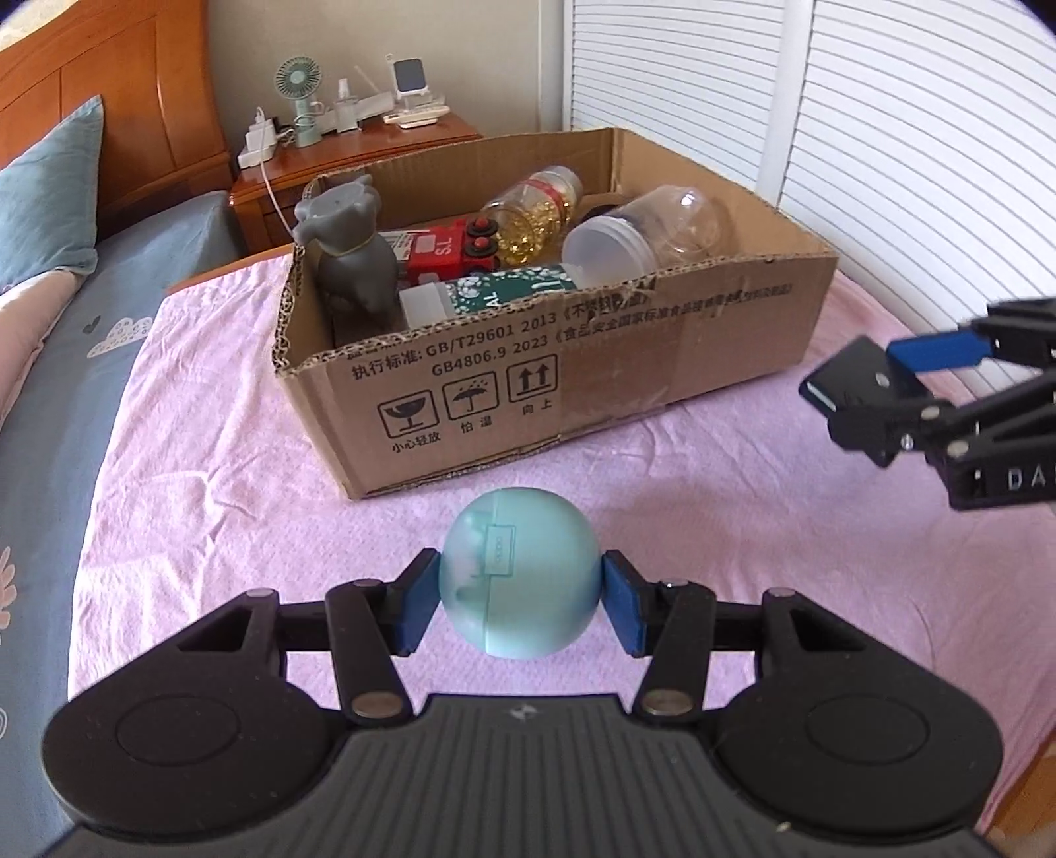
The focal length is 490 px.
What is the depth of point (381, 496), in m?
0.205
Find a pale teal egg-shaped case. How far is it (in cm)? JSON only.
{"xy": [520, 571], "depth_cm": 13.1}
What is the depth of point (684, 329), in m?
0.190
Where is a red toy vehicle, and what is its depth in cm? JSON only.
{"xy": [449, 251], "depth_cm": 24.5}
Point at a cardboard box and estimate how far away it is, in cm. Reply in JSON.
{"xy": [594, 390], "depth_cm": 20.1}
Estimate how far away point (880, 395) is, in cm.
16.4
